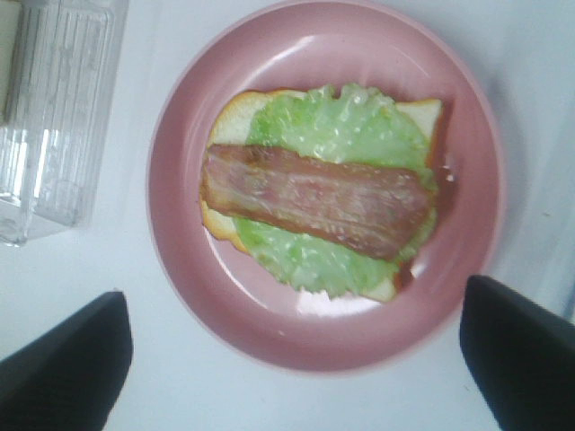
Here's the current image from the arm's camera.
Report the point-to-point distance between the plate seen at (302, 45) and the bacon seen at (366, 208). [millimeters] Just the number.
101
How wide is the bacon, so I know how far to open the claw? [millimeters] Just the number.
40
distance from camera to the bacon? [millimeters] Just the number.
229
